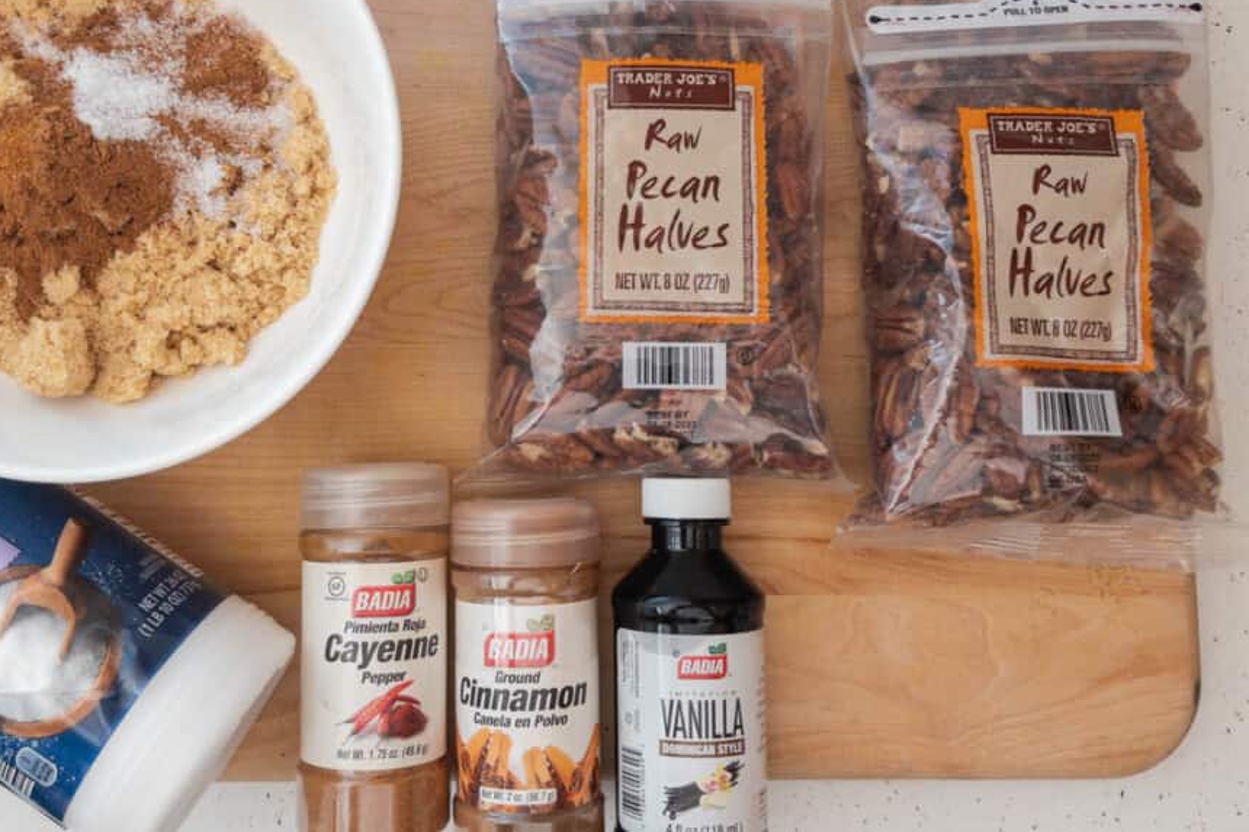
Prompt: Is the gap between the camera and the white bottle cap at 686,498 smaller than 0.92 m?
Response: yes

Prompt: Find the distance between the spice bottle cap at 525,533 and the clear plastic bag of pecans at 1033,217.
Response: approx. 0.189 m

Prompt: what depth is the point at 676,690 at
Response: approx. 0.477 m

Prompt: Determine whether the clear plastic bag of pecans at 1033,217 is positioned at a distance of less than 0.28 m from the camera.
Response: no

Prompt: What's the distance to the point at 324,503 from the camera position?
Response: approx. 0.486 m

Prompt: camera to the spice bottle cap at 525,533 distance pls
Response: approx. 0.479 m

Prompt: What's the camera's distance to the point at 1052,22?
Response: approx. 0.510 m

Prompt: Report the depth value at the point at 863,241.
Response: approx. 0.523 m

